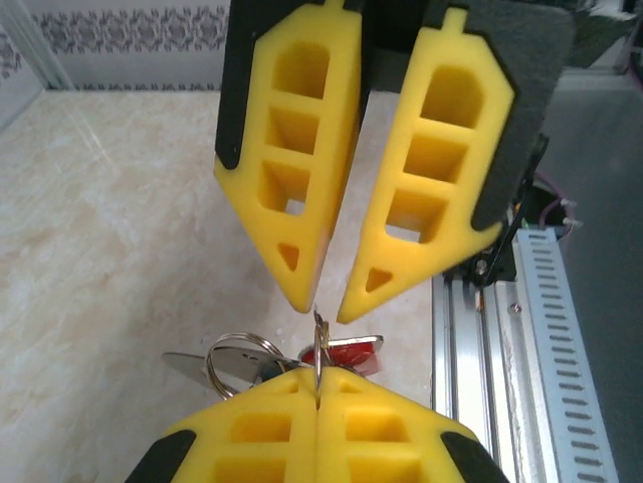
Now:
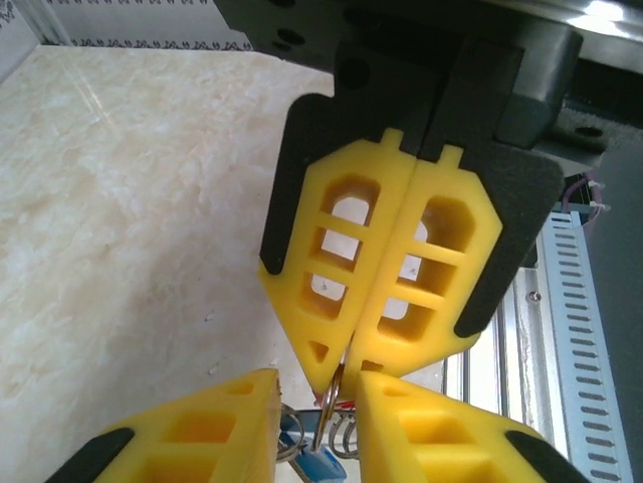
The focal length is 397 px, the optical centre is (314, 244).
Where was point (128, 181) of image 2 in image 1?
[126, 213]
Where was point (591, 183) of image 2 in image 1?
[563, 202]
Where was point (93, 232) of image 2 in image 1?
[93, 262]
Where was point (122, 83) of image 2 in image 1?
[121, 123]
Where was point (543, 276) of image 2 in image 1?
[522, 288]
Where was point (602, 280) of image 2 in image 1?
[578, 291]
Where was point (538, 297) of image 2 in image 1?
[518, 309]
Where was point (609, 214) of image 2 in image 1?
[582, 230]
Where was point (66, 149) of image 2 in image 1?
[68, 185]
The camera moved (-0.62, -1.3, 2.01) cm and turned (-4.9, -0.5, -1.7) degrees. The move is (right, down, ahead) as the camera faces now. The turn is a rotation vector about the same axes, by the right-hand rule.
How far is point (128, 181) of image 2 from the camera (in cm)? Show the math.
Same point in image 1: (126, 213)
Lens distortion: small
Corrected for the turn = (126, 213) rotated by (4.9, 0.5, 1.7) degrees = (130, 173)
Disparity in y = 173 - 181 = -8 px, too small to triangulate
Depth ≈ 48.5 cm
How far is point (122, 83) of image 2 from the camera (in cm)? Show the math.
Same point in image 1: (121, 123)
Lens distortion: small
Corrected for the turn = (121, 123) rotated by (4.9, 0.5, 1.7) degrees = (124, 80)
Disparity in y = 80 - 83 = -3 px, too small to triangulate
Depth ≈ 60.6 cm
